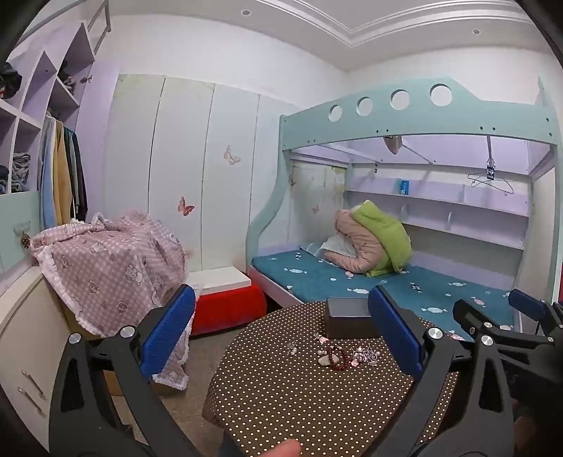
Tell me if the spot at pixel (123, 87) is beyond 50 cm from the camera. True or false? True.
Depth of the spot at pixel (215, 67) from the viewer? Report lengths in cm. 132.3
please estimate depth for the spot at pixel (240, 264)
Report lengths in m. 1.768
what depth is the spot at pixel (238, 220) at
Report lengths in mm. 1693
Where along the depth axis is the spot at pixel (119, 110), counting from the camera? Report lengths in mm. 997
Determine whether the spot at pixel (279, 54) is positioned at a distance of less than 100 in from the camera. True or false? True.
